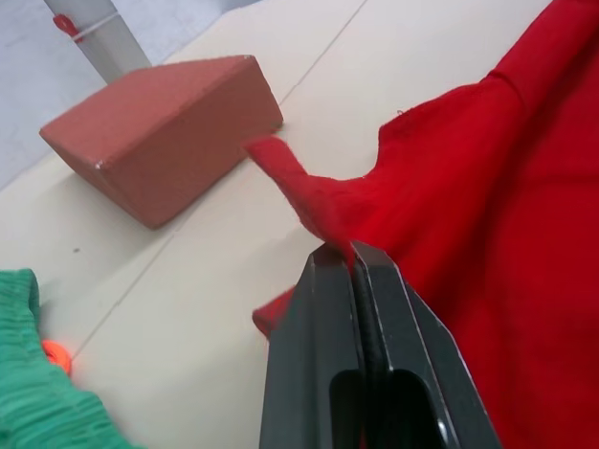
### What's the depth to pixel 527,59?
Roughly 0.186m.

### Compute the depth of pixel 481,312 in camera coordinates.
Roughly 0.119m.

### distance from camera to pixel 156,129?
Roughly 0.241m.

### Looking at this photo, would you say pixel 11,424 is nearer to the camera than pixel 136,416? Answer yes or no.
Yes.

